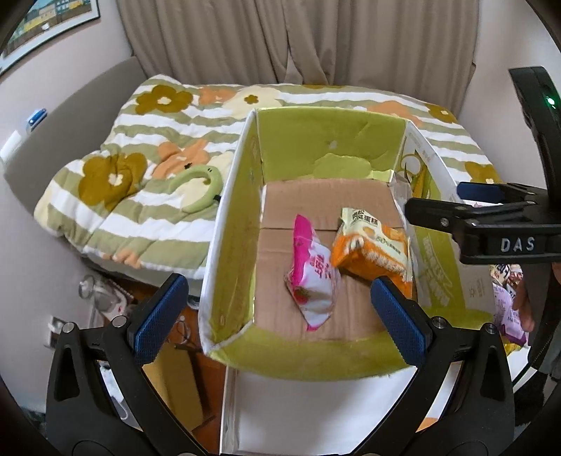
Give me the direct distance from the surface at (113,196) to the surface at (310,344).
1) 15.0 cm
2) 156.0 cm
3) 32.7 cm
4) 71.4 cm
4

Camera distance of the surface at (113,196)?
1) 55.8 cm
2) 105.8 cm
1

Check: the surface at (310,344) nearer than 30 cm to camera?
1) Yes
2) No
1

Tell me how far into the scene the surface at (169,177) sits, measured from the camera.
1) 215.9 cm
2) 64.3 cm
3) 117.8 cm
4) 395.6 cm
2

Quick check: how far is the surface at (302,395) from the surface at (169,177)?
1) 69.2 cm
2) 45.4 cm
1

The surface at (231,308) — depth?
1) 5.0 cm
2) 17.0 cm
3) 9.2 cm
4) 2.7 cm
2

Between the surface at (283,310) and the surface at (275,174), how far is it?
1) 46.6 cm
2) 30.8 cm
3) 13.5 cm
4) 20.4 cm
4

